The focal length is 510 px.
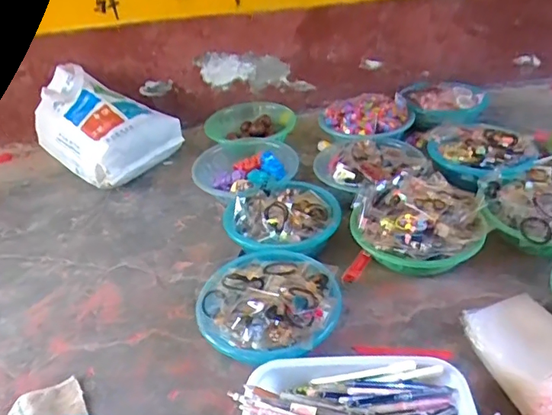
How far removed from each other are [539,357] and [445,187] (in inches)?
14.75

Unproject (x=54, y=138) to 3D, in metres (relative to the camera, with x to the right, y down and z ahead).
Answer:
(-0.592, -0.184, 1.360)

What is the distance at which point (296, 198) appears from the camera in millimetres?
1052

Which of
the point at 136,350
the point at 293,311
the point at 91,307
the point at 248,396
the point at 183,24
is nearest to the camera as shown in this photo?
the point at 248,396

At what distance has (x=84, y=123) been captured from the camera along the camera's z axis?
128.1 centimetres

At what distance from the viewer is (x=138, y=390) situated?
2.612 ft

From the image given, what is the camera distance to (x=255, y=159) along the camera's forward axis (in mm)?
1267

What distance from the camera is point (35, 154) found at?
1.525 metres

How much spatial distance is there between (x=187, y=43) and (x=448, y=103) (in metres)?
0.767

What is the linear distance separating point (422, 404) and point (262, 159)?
2.450 feet

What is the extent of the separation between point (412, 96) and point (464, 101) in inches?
5.86

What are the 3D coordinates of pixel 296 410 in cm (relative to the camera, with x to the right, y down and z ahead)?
(2.7, 25.8, 64.5)

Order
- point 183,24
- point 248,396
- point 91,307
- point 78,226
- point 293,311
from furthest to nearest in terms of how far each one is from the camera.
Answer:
1. point 183,24
2. point 78,226
3. point 91,307
4. point 293,311
5. point 248,396

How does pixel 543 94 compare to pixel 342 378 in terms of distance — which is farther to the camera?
pixel 543 94

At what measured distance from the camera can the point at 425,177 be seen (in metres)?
1.014

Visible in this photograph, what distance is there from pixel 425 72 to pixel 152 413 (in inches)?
54.59

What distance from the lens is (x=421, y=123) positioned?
54.42 inches

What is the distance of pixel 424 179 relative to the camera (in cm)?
101.0

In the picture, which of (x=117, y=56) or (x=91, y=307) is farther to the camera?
(x=117, y=56)

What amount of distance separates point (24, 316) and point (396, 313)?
26.74 inches

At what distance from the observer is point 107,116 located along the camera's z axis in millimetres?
1307

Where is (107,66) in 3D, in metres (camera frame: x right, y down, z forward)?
(-0.496, -0.413, 1.494)

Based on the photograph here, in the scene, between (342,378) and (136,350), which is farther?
(136,350)
